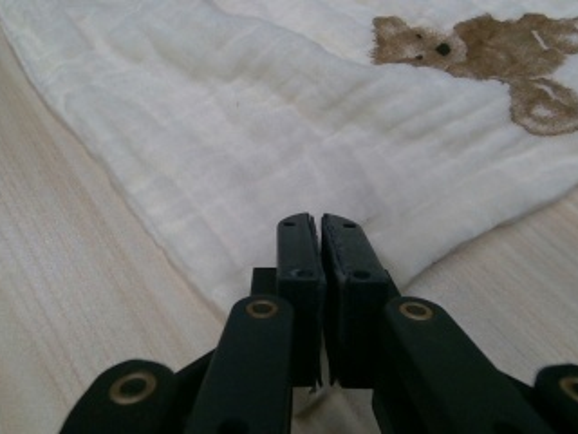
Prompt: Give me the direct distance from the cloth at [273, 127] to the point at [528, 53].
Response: 99mm

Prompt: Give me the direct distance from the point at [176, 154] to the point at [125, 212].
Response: 25mm

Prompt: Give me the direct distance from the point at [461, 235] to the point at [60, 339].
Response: 118mm

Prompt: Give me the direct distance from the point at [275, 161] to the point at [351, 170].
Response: 25mm

